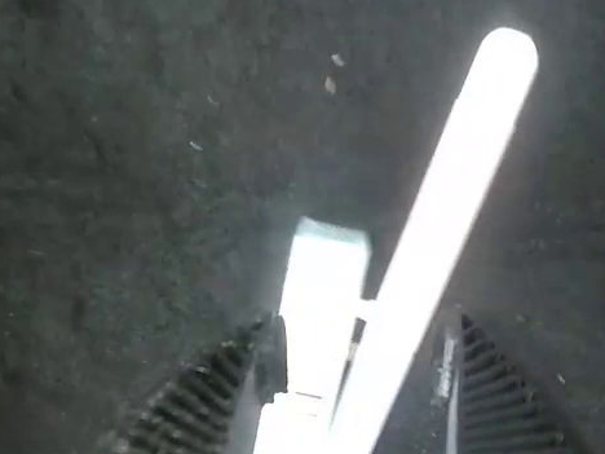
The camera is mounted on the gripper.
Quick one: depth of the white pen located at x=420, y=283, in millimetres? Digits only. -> 122
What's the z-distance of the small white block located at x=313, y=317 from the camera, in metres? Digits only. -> 0.134
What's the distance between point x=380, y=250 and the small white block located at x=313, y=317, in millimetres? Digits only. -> 23
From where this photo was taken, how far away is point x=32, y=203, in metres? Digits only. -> 0.144
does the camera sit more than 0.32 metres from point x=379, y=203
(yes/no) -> No.
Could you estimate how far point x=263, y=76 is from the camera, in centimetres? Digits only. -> 12.9
